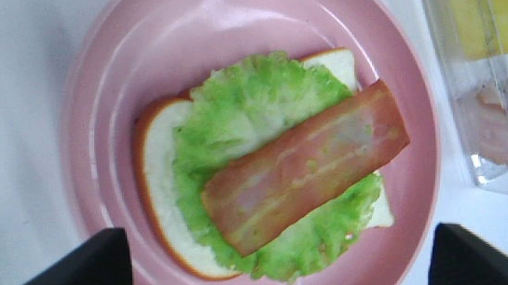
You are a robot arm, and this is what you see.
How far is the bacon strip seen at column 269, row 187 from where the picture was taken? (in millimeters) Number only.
227
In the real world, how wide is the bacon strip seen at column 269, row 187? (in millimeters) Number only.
43
